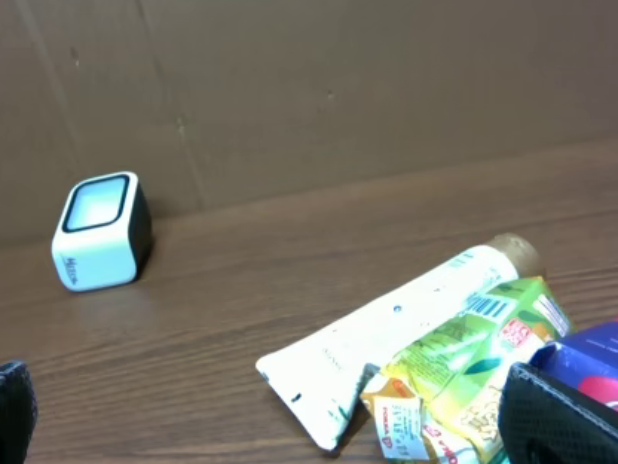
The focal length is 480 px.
Quick one: lateral offset from the jaws to the packet at (433,393)? I need it in cm. Roughly is fine.

9cm to the right

Gripper-frame vertical error to the packet at (433,393)? I need it in cm. Roughly is fine.

12cm down

Would moving the gripper 8.6cm in its pointing direction leave it still before the packet at (433,393)? (yes/no)

yes

